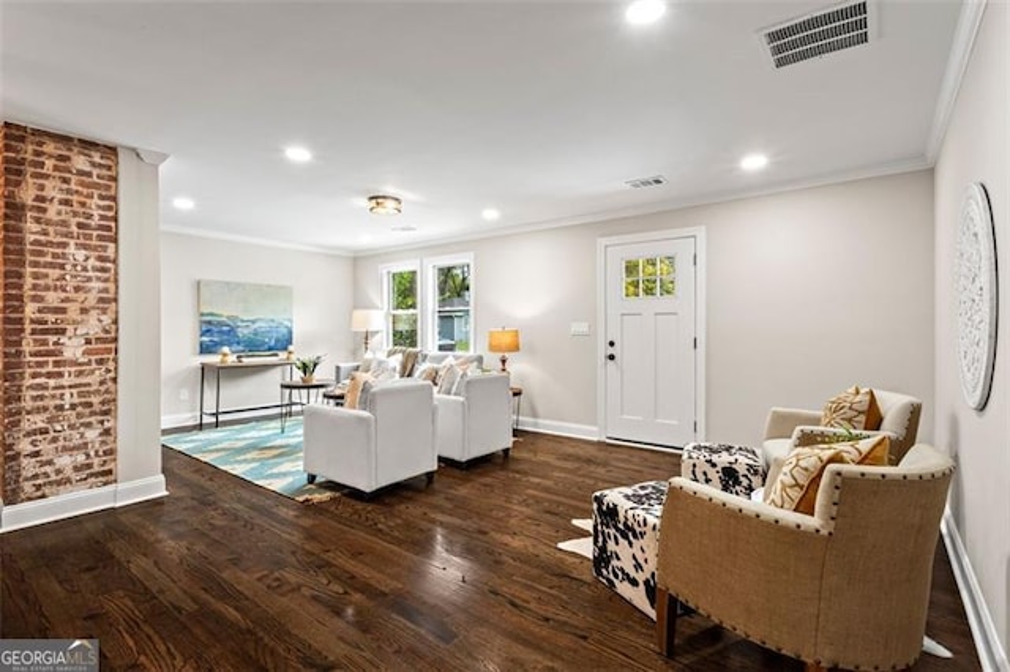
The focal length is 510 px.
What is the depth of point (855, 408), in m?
2.916
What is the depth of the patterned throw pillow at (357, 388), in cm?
367.6
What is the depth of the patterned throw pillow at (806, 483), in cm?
160.6
